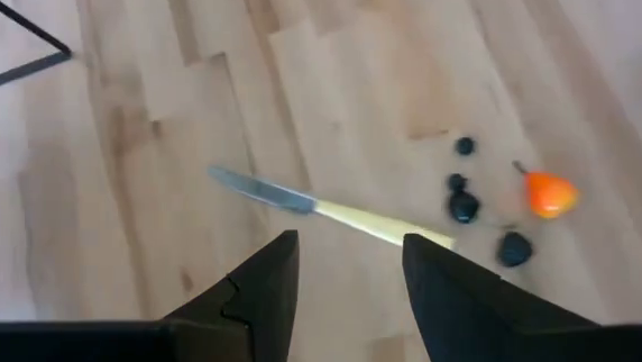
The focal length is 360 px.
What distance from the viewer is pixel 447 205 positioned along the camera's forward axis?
28.8cm

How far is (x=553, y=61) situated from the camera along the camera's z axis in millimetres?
300

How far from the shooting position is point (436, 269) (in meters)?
0.081

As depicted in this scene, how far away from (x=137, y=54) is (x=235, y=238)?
0.700ft

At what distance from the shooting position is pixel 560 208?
254 millimetres

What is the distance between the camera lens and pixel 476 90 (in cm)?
30.4

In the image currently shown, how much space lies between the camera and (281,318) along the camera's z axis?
0.266ft

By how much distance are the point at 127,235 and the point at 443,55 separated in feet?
1.050

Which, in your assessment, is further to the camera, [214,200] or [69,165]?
[69,165]

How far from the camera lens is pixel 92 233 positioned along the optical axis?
1.072 ft

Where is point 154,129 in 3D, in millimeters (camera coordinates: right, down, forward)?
(-157, -48, 340)

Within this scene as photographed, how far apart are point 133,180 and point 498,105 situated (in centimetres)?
32.7

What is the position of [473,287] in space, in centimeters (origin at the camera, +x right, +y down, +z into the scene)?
(3.0, 2.1, 7.1)

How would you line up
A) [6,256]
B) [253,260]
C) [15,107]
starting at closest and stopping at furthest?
[253,260] → [6,256] → [15,107]

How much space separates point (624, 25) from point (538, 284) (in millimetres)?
225

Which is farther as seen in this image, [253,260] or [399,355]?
[399,355]

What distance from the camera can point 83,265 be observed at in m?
0.321

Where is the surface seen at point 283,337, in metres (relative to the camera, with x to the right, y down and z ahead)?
(-0.009, 0.036, 0.083)

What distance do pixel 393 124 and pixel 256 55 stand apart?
0.143 m

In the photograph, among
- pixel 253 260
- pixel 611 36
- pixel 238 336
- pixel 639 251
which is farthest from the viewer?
pixel 611 36

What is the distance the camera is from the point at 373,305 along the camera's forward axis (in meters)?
0.281

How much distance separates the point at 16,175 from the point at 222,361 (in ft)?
1.368
